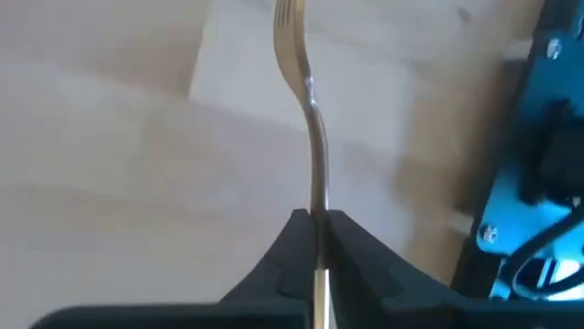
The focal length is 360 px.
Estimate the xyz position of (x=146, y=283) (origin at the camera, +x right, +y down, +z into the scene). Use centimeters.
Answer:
(-7.2, 5.9, 17.5)

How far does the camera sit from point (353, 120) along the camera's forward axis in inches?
8.05

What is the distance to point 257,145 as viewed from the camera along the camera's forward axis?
185 millimetres

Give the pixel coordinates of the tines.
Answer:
(293, 6)

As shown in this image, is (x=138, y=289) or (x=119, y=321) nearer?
(x=119, y=321)

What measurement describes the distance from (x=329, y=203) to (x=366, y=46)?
0.090 metres

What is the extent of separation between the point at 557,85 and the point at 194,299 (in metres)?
0.246

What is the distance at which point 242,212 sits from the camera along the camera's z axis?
189 millimetres

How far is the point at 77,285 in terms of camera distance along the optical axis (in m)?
0.162

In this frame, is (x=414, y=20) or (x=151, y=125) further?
(x=414, y=20)

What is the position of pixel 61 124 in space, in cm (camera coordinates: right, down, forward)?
(-9.6, -1.6, 14.7)

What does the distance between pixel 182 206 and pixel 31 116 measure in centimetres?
7.2

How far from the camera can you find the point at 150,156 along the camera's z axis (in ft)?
0.540

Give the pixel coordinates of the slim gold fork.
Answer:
[307,94]

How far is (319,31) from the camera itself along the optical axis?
18.6 cm

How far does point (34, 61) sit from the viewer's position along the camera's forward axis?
0.138 metres

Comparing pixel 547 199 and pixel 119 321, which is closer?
pixel 119 321

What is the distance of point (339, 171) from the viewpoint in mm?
208

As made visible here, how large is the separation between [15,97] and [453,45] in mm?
228
